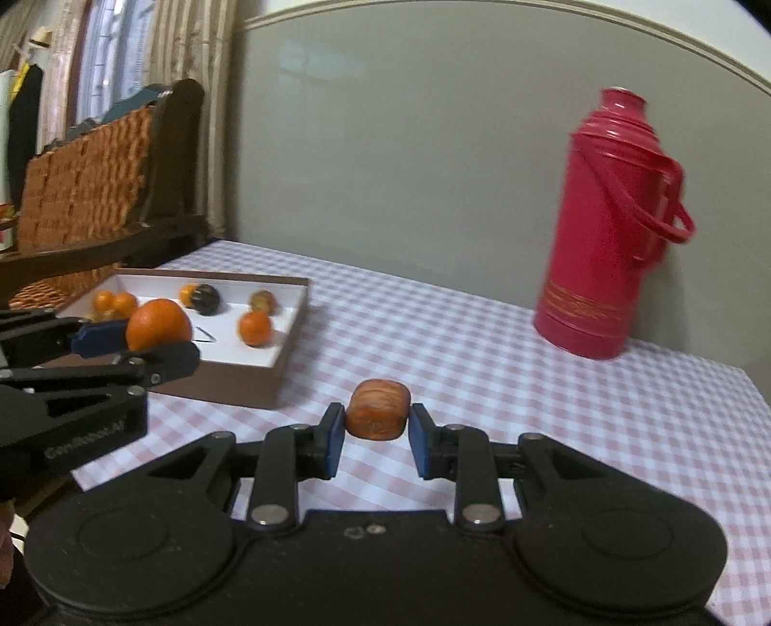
**The tall red thermos flask is the destination. Which way should the smaller brownish-orange fruit @ [255, 329] be pushed: left or right?
(A) right
(B) left**
A

**If the tray @ [239, 374] stays put, which way does the tall red thermos flask go to reach it, right or left?
(A) right
(B) left**
B

